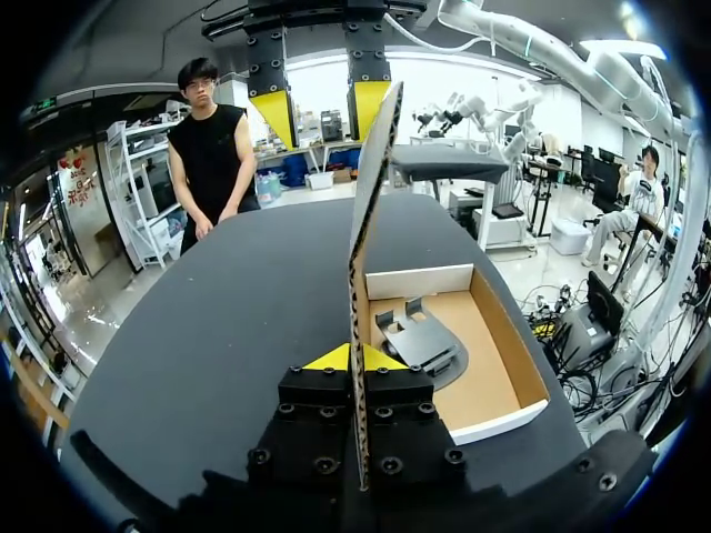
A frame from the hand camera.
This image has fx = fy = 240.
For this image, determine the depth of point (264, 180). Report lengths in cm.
341.3

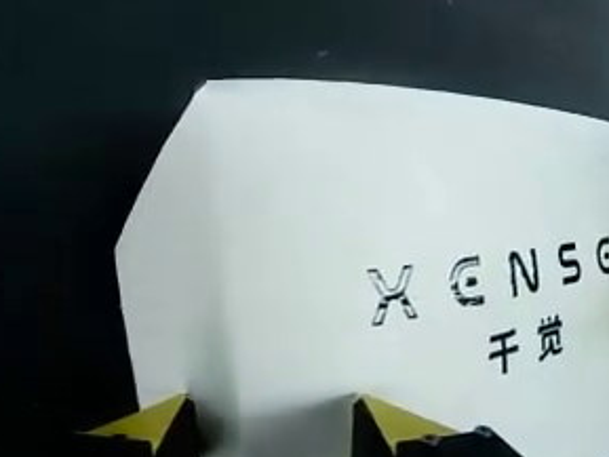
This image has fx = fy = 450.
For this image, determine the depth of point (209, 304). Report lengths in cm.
10.0

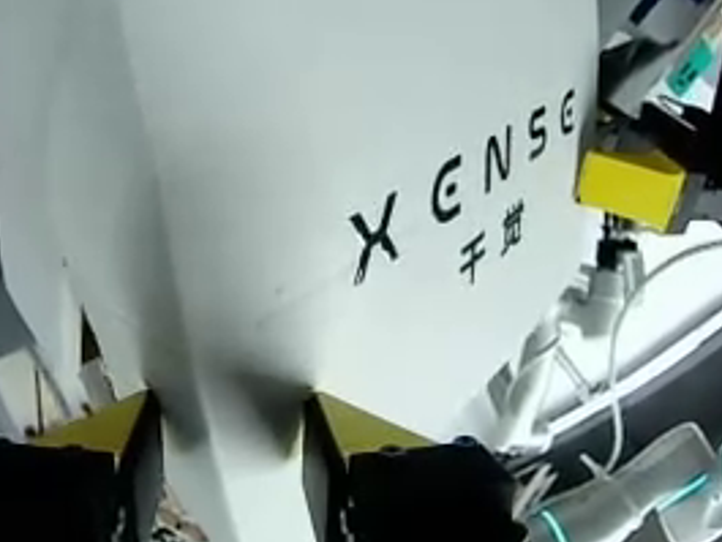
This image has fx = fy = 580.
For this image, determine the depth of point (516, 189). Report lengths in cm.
16.3

